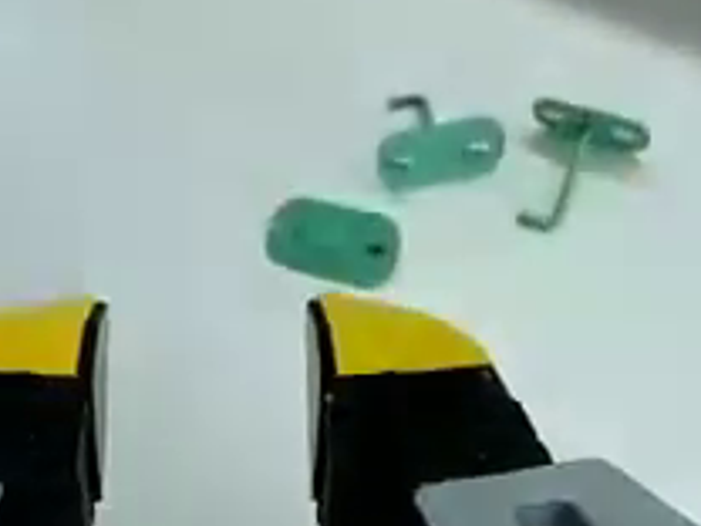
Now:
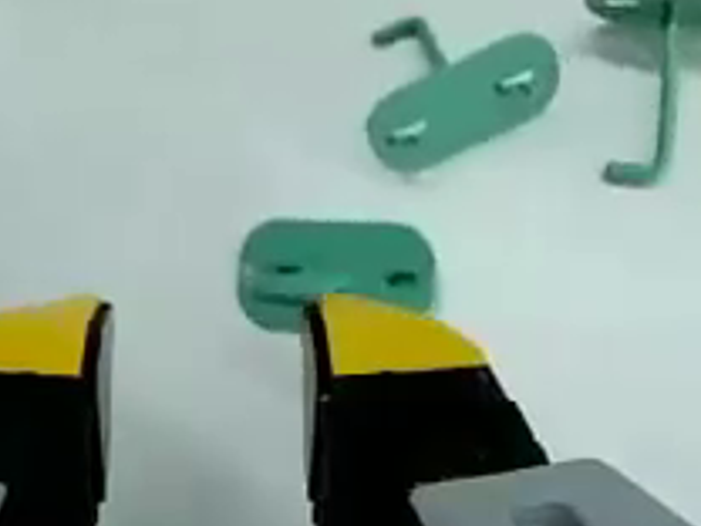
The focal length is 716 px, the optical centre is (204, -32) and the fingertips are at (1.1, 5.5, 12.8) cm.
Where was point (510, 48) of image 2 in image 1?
[475, 125]
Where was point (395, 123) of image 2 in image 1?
[394, 153]
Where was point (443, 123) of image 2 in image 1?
[424, 161]
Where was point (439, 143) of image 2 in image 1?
[420, 174]
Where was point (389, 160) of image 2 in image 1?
[384, 176]
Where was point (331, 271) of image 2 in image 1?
[334, 237]
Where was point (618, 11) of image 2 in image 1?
[553, 122]
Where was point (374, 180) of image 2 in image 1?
[369, 186]
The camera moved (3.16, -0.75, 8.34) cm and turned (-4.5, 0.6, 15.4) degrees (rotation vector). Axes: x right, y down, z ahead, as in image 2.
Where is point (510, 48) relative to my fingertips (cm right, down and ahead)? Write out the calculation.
Match in image 1: (475, 125)
Lens distortion: noticeable, but triangulation still works here
Without the rotation = (475, 125) rotated by (4.5, -0.6, -15.4) degrees = (488, -8)
Disparity in y = -8 − 48 = -56 px
Pixels from centre = -8 − (-32) = 24 px
Depth = (focal length × move down − pixels from centre × move ahead) ÷ disparity = (716 × (-0.75) − 24 × 8.34) ÷ (-56) = (-537 − 200.16) ÷ (-56) = -737.16 ÷ (-56) = 13.2 cm
Right of the camera ≈ 6.0 cm
Down from the camera ≈ 1.6 cm
From the fingertips = (right, down, depth) − fingertips = (6.0, 1.6, 13.2) − (1.1, 5.5, 12.8) = (4.9, -3.9, 0.4) cm
If I closed now, would that point be between the fingertips? no
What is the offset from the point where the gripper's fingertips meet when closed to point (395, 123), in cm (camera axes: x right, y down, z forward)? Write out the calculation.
Match in image 1: (394, 153)
Lens distortion: small
Without the rotation = (394, 153) rotated by (4.5, -0.6, -15.4) degrees = (418, 40)
Disparity in y = 40 − 123 = -83 px
Pixels from centre = 40 − (-32) = 72 px
Depth = (focal length × move down − pixels from centre × move ahead) ÷ disparity = (716 × (-0.75) − 72 × 8.34) ÷ (-83) = (-537 − 600.48) ÷ (-83) = -1137.48 ÷ (-83) = 13.7 cm
Right of the camera ≈ 3.8 cm
Down from the camera ≈ 3.1 cm
From the fingertips = (right, down, depth) − fingertips = (3.8, 3.1, 13.7) − (1.1, 5.5, 12.8) = (2.7, -2.4, 0.9) cm
If I closed now, would that point be between the fingertips? no
